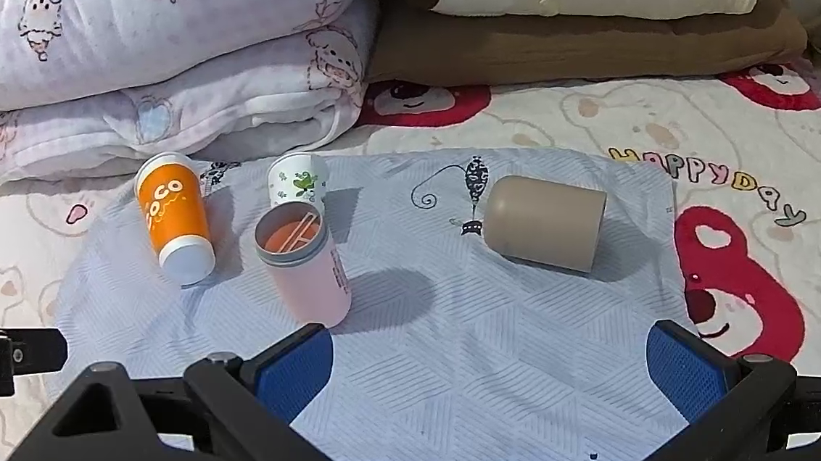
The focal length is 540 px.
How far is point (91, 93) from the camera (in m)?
0.553
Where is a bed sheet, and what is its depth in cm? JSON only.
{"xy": [803, 265], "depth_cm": 52.0}
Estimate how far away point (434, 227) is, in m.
0.545
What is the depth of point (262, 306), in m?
0.479
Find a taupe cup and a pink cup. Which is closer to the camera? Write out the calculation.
Taupe cup: pixel (533, 219), depth ~ 46.9 cm
Pink cup: pixel (291, 235), depth ~ 40.3 cm
Comparison: 40.3 < 46.9
Answer: pink cup
